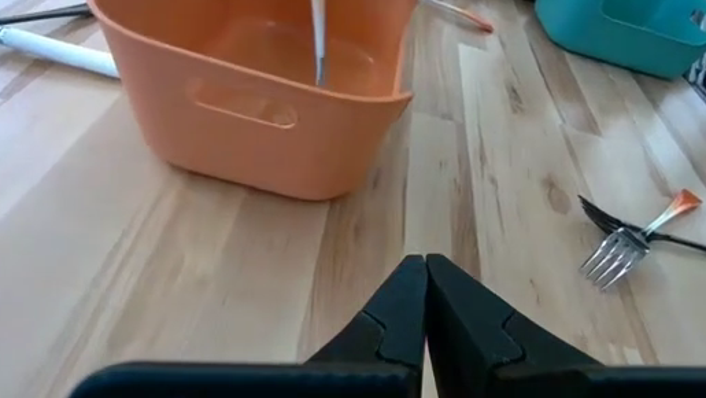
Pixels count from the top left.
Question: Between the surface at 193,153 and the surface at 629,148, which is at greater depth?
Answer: surface at 629,148

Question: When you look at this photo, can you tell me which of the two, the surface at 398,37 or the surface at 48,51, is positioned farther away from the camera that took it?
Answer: surface at 398,37

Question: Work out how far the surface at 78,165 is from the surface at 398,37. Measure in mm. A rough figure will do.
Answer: 214

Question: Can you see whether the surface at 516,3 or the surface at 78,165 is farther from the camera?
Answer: surface at 516,3

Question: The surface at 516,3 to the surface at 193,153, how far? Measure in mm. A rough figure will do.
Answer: 496

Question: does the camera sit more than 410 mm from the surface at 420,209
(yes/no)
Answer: no

